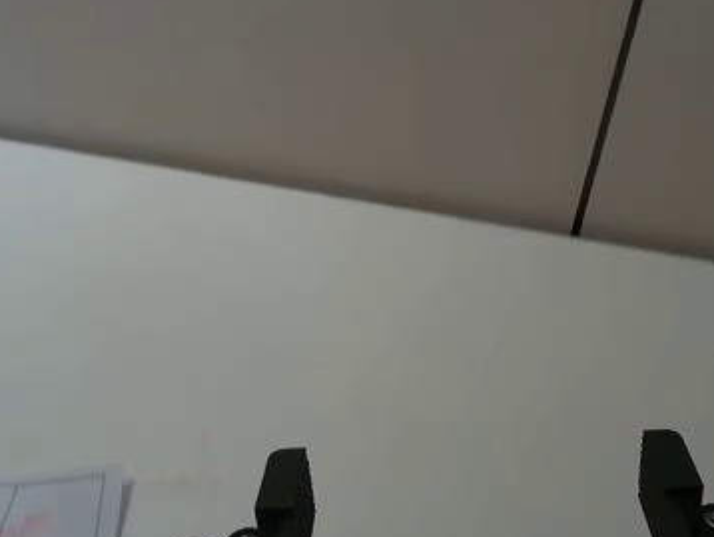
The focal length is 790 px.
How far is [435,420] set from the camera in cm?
31.7

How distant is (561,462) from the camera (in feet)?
1.001

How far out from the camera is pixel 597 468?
0.303 meters

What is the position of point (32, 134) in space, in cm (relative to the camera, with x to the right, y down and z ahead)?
(-17.1, -7.2, 44.1)

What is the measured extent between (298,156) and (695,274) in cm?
20.9

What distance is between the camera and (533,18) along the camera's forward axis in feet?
1.085

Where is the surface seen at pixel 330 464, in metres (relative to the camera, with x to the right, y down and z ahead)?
(-0.010, 0.075, 0.305)

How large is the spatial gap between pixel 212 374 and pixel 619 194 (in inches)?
8.29

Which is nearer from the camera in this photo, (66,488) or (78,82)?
(66,488)

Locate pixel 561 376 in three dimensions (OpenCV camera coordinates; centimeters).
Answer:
(8.8, 4.6, 33.1)

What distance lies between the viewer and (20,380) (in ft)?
1.074

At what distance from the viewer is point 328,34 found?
361 mm

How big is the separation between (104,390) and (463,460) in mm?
145

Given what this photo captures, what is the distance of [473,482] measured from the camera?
30.0 cm

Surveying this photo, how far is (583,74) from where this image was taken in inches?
13.45

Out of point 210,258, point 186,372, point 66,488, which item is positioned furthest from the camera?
point 210,258

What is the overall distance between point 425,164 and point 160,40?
139 millimetres

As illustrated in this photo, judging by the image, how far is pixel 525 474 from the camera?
302 mm

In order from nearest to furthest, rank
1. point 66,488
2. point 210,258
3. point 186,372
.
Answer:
point 66,488
point 186,372
point 210,258

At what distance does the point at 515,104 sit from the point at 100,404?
220mm

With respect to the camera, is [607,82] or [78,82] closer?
[607,82]

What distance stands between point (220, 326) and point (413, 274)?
0.295 feet
